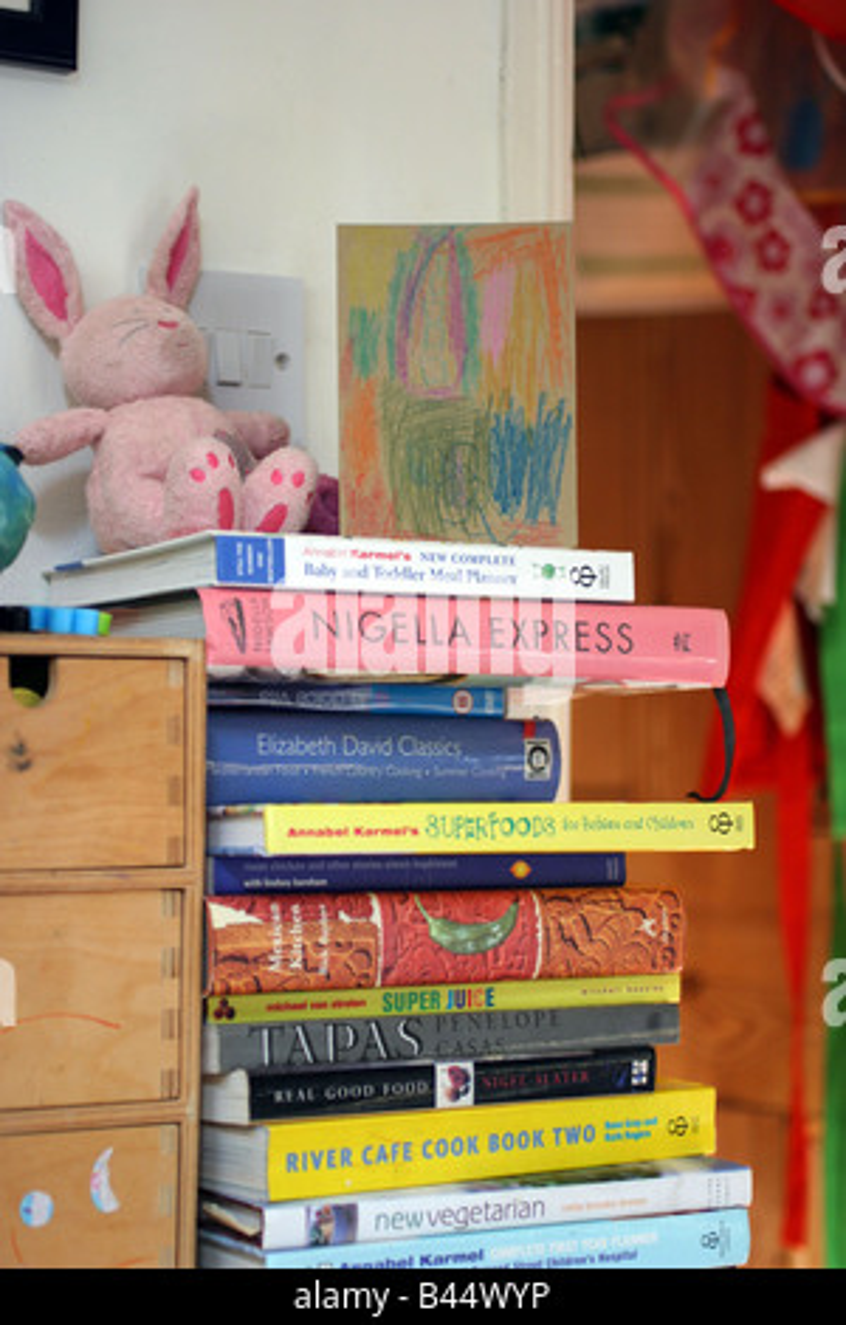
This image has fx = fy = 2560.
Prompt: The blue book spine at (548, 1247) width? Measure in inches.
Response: To fit around the blue book spine at (548, 1247), the fingers should spread 0.7in.

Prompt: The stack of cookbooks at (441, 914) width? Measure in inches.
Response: To fit around the stack of cookbooks at (441, 914), the fingers should spread 10.4in.

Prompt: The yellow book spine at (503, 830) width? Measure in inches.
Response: To fit around the yellow book spine at (503, 830), the fingers should spread 0.7in.

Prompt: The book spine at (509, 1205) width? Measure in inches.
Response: To fit around the book spine at (509, 1205), the fingers should spread 0.8in.

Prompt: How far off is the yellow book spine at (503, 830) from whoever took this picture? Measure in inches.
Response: The camera is separated from the yellow book spine at (503, 830) by 48.0in.

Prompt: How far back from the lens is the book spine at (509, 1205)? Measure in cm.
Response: The camera is separated from the book spine at (509, 1205) by 119.8cm.

